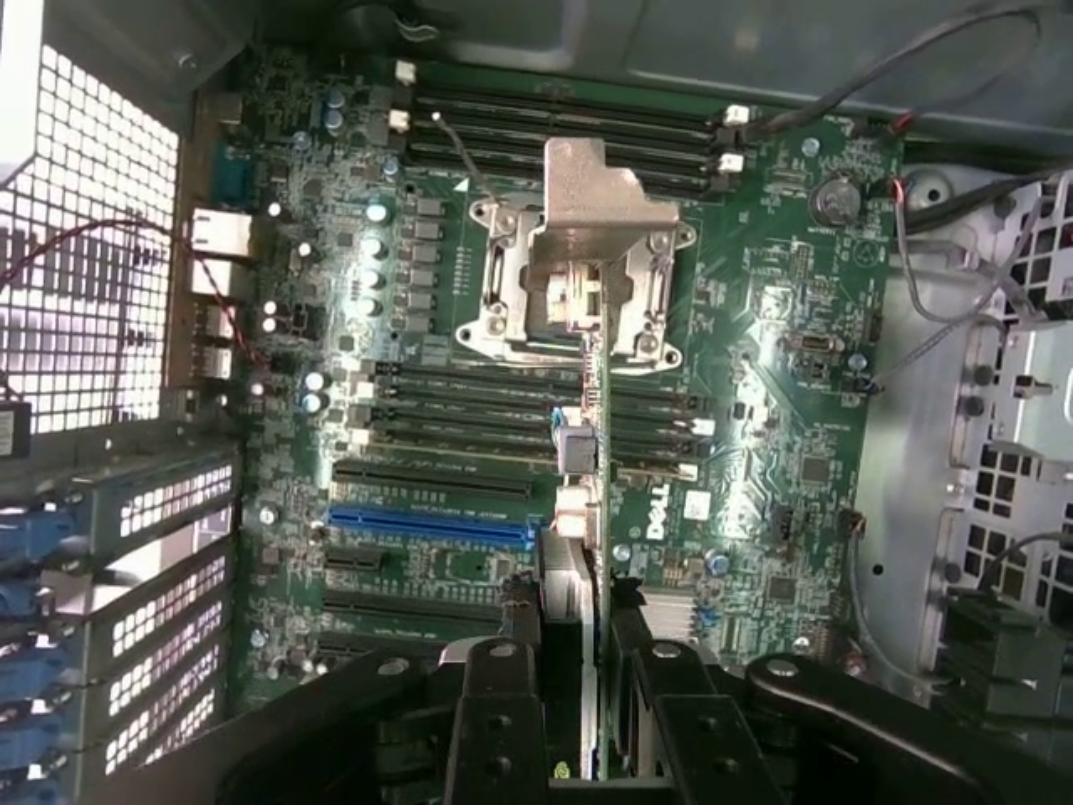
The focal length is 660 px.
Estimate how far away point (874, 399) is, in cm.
31.7
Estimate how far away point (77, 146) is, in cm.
20.1
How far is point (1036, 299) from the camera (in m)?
0.293
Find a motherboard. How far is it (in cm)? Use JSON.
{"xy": [419, 393], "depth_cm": 29.8}
